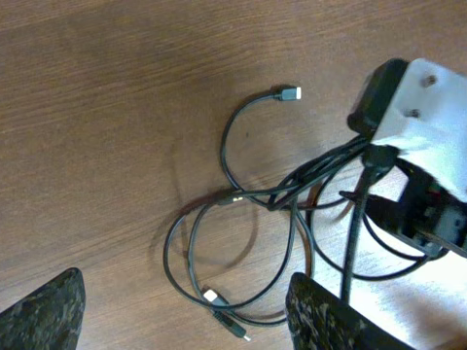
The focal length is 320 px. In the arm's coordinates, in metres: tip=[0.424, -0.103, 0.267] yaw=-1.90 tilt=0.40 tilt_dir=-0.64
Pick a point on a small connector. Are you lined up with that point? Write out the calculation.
Small connector: at (290, 93)
Spot straight below the gripper: (160, 187)
Gap right in the picture ~ 0.151 m
Gap up in the picture ~ 0.111 m
Picture right, in the arm's axes = (cos(yaw), sin(yaw)) = (cos(-1.90), sin(-1.90)) = (-0.323, -0.946)
Picture up, in the arm's axes = (-sin(yaw), cos(yaw)) = (0.946, -0.323)
Move = gap right * picture right + gap up * picture up = 0.151 * (-0.323, -0.946) + 0.111 * (0.946, -0.323) = (0.056, -0.179) m
Goal = tip + move = (0.424, -0.103) + (0.056, -0.179) = (0.480, -0.282) m
Distance to move = sqrt(0.056**2 + (-0.179)**2) = 0.188 m
Lined up (within 0.02 m)? 0.188 >= 0.02, so no
